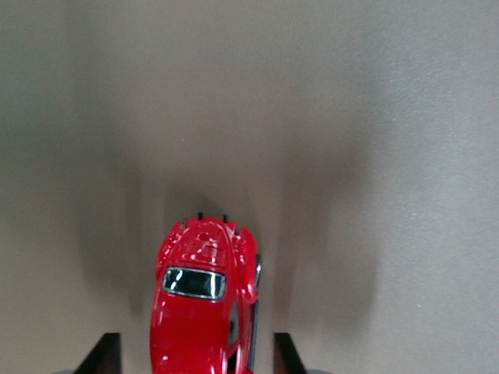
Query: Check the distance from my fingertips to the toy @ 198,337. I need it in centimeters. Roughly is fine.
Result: About 4 centimeters.
